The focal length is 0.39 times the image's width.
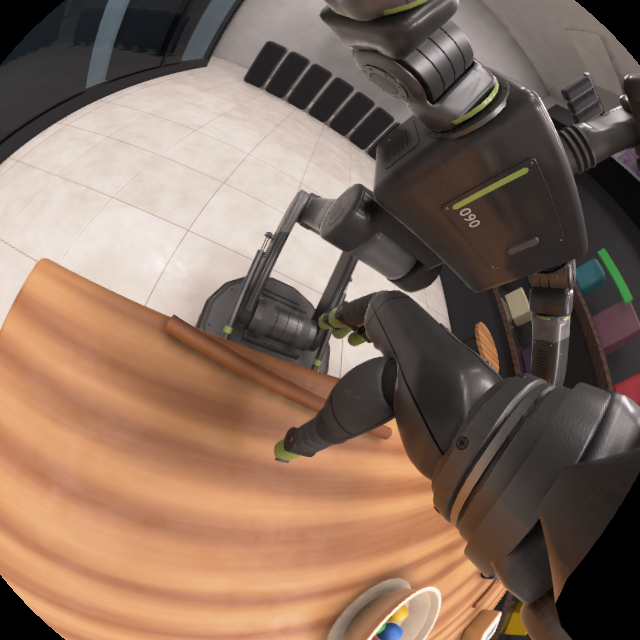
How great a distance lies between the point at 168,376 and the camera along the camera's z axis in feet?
0.55

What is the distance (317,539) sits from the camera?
0.17 meters

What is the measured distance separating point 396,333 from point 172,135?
6.778 feet

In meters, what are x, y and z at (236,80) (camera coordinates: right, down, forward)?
(-1.190, -3.414, 2.178)

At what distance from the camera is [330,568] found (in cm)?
16.2

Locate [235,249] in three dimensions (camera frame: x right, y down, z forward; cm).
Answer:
(-44.0, -36.7, 119.6)

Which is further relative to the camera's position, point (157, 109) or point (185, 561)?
point (157, 109)

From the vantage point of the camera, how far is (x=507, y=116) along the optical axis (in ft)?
0.40

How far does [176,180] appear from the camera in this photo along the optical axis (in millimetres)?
1118

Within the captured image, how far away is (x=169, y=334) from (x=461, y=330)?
2.59 meters

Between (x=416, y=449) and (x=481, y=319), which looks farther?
(x=481, y=319)

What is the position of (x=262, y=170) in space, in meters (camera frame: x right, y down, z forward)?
(-0.433, -1.127, 1.589)

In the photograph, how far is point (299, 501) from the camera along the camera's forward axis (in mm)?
185

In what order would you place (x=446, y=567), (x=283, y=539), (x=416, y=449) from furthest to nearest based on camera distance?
(x=446, y=567) > (x=283, y=539) > (x=416, y=449)

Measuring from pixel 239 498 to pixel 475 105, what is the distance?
1.377 ft

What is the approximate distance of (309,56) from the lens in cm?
248.8

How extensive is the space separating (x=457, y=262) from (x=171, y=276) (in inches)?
41.92

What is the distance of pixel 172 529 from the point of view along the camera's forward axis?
4.57 inches

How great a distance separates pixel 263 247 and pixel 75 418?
69.1 cm

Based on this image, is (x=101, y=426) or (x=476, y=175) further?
(x=476, y=175)

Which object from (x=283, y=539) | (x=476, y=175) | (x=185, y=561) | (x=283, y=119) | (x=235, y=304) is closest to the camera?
(x=185, y=561)

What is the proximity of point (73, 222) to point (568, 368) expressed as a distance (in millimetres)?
3700

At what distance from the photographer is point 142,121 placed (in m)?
1.08
